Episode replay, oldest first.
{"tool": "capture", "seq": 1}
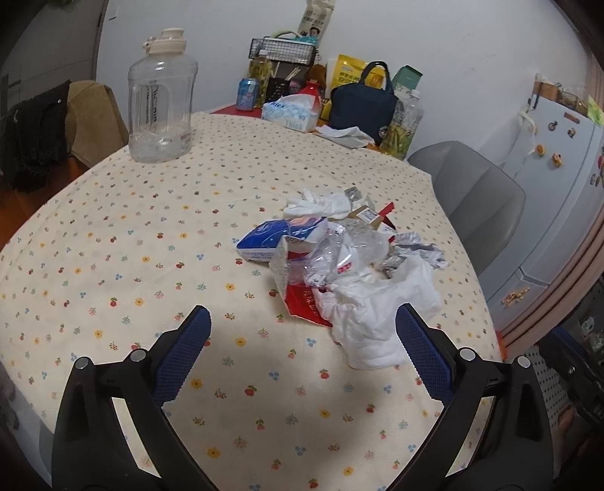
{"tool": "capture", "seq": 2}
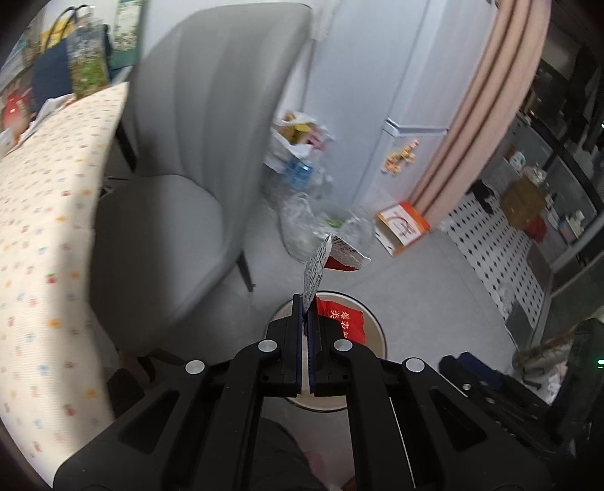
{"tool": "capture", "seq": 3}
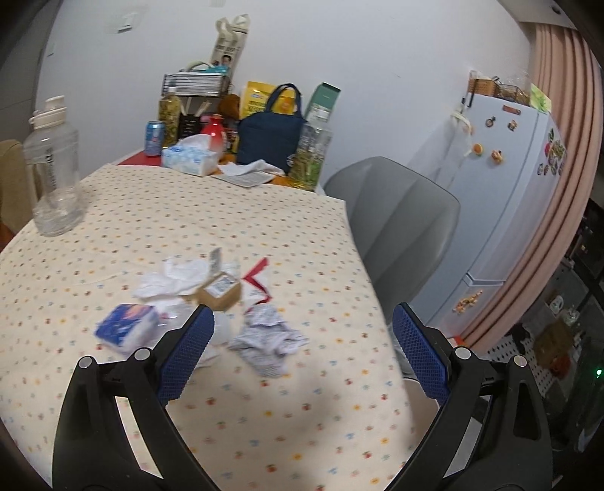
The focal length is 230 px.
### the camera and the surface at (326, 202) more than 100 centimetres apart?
Nope.

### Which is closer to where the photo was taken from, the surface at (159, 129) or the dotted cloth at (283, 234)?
The dotted cloth at (283, 234).

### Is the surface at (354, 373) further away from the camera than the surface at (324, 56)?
Nope.

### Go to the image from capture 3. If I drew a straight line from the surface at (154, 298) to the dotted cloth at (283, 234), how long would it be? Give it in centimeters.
25.6 centimetres.

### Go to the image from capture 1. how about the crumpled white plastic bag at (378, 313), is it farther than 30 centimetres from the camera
Nope.

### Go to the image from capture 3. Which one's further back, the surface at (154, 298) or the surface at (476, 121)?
The surface at (476, 121).

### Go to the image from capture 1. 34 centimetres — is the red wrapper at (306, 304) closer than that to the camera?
Yep.

